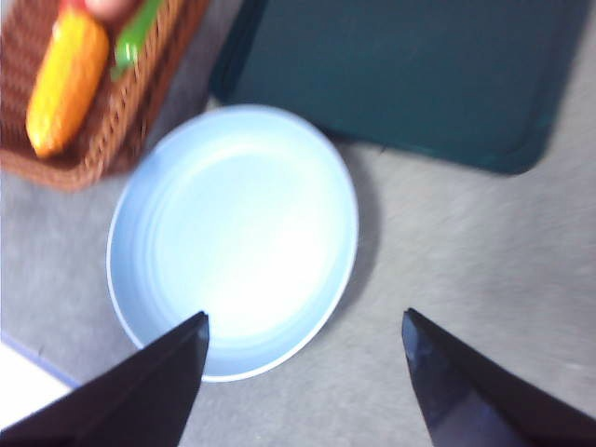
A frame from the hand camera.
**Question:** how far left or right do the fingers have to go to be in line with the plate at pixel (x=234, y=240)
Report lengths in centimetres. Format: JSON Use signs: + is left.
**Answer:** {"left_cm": 6}

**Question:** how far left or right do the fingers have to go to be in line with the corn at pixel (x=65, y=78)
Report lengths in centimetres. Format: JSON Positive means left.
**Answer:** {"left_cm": 21}

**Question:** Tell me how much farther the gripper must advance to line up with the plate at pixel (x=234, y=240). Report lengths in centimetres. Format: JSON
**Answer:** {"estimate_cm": 19}

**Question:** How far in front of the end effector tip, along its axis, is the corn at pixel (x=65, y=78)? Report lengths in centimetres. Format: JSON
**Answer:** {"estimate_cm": 29}

